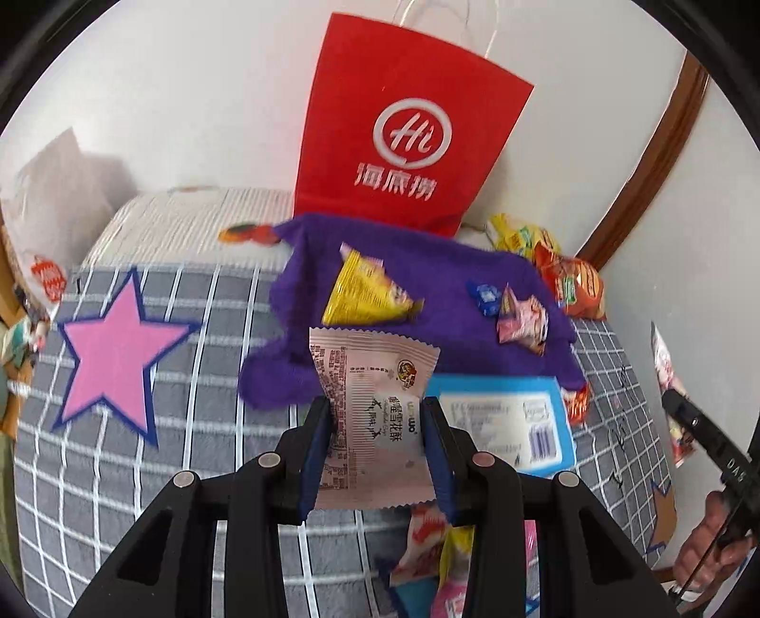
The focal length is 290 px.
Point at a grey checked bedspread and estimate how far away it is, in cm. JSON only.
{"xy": [142, 452], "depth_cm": 15.5}
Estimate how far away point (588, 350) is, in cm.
37.5
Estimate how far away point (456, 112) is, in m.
0.23
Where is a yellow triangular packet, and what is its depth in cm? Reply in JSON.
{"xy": [361, 290], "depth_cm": 25.5}
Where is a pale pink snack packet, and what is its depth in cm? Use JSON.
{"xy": [373, 409], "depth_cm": 10.9}
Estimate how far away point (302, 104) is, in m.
0.30
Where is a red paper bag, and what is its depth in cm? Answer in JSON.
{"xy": [408, 133], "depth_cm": 25.5}
